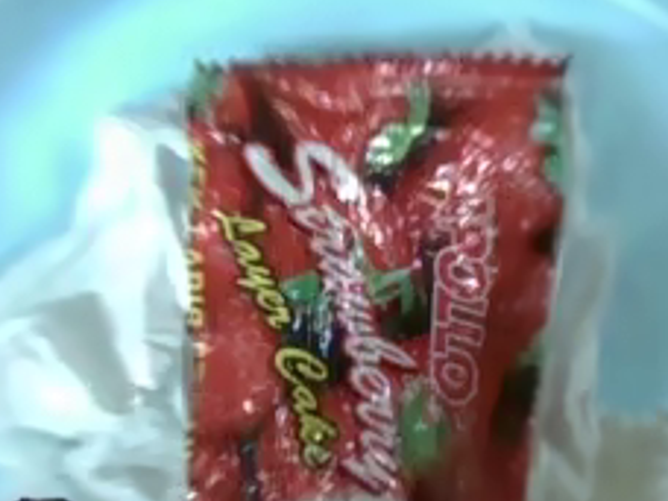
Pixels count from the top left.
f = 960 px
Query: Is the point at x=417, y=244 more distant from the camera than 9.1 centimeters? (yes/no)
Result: Yes
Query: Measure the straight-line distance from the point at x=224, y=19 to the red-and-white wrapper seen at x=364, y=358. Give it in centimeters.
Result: 6 centimeters
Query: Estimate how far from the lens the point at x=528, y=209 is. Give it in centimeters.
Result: 13 centimeters
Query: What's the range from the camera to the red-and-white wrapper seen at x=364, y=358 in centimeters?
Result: 14 centimeters
